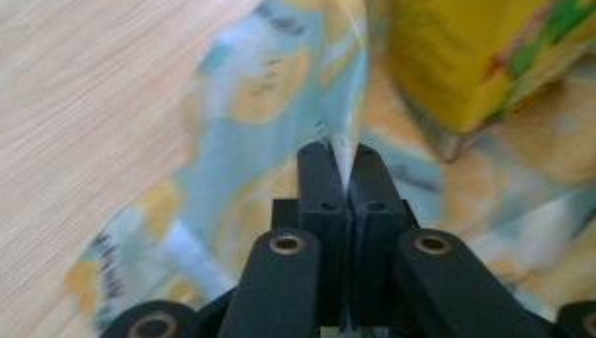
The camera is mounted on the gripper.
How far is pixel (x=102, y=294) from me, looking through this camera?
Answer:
~16.8 cm
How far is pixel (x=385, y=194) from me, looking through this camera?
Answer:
~8.6 cm
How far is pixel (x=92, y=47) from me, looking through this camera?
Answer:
~22.9 cm
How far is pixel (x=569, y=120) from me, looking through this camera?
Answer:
~16.5 cm
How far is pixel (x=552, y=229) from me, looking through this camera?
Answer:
~14.9 cm
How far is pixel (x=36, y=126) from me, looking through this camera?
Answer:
~21.3 cm
